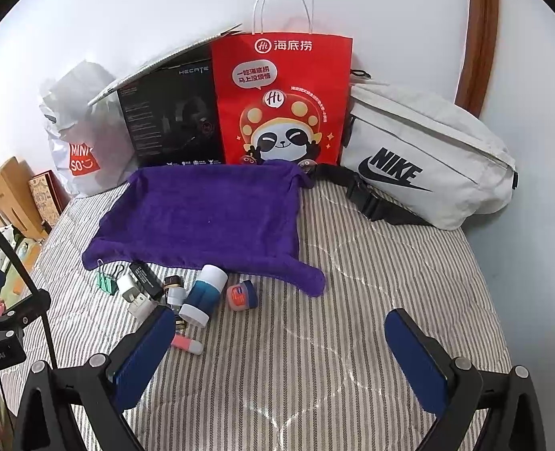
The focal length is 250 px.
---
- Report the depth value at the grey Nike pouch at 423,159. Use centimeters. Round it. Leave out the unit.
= 34
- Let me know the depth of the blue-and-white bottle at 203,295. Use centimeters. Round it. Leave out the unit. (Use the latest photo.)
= 28
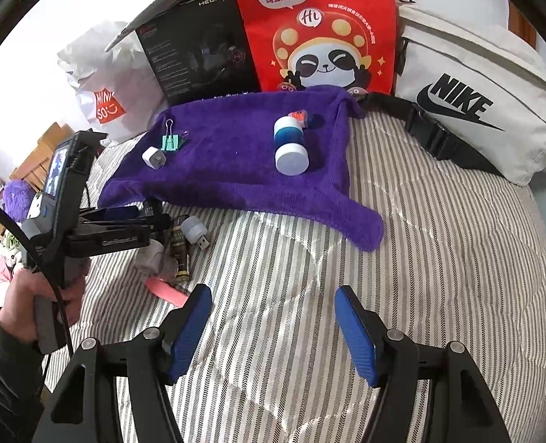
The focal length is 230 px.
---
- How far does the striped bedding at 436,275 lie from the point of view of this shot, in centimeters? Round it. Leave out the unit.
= 16
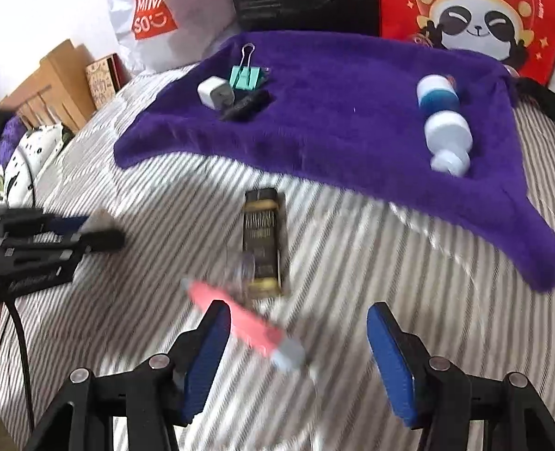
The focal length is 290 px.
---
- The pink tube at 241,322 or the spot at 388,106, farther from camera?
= spot at 388,106
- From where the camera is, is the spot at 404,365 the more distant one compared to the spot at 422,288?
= Nope.
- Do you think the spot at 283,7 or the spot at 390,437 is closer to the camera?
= spot at 390,437
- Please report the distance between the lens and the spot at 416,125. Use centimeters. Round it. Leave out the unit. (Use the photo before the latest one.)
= 25
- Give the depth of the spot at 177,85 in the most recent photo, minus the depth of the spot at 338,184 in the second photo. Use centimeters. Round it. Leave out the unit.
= 8
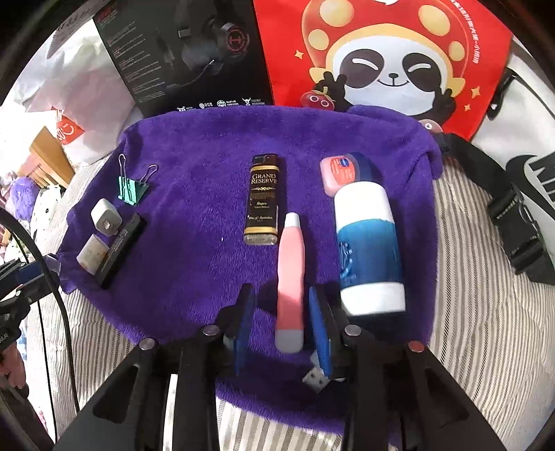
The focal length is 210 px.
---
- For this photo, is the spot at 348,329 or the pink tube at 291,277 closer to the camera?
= spot at 348,329
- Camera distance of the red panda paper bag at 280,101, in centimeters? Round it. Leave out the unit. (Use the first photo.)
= 39
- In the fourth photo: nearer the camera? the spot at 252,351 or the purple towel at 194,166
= spot at 252,351
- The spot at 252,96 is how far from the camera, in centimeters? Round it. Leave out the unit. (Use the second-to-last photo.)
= 26
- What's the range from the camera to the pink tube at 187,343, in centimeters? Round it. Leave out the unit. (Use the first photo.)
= 25
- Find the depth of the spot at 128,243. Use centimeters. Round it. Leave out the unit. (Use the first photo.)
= 32
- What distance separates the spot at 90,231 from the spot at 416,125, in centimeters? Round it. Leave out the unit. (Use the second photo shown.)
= 39
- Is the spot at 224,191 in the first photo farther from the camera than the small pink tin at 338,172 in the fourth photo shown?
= Yep.
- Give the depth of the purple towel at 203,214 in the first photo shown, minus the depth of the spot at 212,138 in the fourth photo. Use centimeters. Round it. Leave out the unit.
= 21
